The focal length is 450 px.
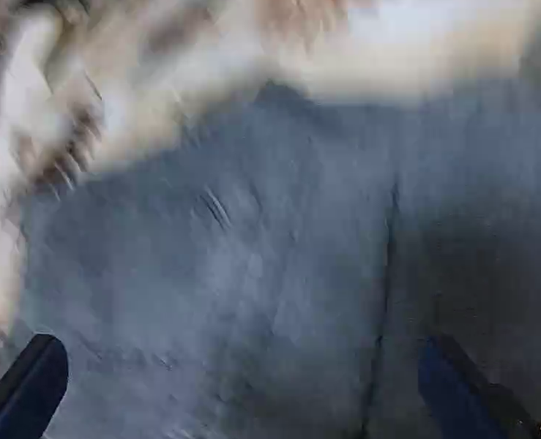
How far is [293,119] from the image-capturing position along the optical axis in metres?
0.245

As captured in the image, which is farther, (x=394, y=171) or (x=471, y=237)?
(x=394, y=171)

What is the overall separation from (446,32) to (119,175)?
227 mm

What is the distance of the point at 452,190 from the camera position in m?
0.172

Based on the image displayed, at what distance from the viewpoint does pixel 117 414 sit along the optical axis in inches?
8.66

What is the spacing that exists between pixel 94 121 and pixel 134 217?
241 mm

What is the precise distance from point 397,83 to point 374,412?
0.558ft

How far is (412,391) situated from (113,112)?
1.314ft

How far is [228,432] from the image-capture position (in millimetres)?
185

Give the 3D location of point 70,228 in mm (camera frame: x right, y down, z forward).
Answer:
(-143, 7, 301)

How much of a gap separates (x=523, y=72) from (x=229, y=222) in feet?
0.555

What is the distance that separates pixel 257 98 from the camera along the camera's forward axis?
0.270 meters

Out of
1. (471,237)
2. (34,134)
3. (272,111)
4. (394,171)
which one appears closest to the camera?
(471,237)

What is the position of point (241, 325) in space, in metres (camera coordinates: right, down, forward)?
(-0.013, 0.049, 0.202)

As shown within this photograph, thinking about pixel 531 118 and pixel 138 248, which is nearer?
pixel 531 118

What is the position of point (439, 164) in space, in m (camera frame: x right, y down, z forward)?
(0.072, -0.023, 0.181)

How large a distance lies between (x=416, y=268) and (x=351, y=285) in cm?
2.8

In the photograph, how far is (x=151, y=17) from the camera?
0.501m

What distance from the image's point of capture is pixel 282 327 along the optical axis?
7.46 inches

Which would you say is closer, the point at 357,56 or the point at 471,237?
the point at 471,237

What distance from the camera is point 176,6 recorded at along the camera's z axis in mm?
472

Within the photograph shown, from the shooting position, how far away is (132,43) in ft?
1.648

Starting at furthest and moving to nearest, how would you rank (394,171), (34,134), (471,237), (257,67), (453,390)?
(34,134) > (257,67) > (394,171) > (471,237) > (453,390)
